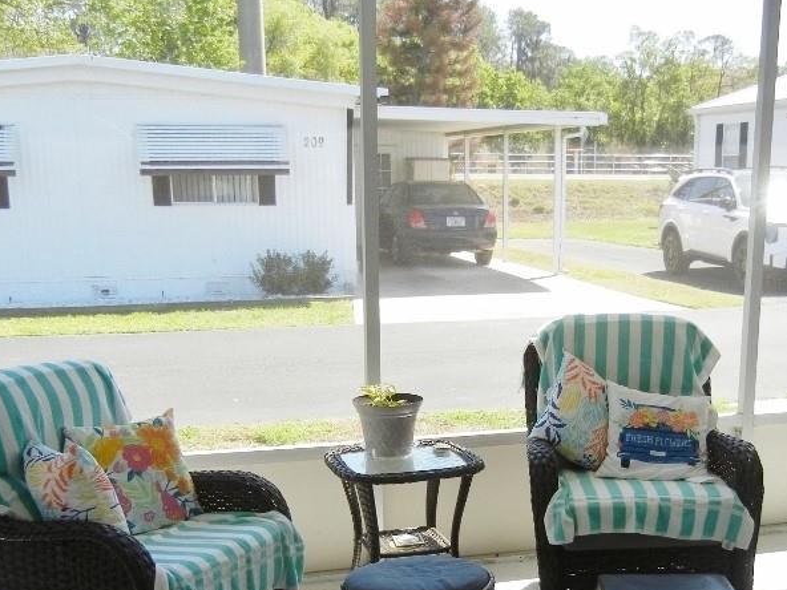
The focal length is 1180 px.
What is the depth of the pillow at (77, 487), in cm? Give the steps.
Opposite edges: (26, 447), (129, 534)
Physical size: about 37.8 cm
Size in pixels = sqrt((129 - 26)^2 + (534 - 447)^2) = 135 px
Distance from the camera = focal length * physical size / size in pixels = 1180 * 37.8 / 135 = 330.4 cm
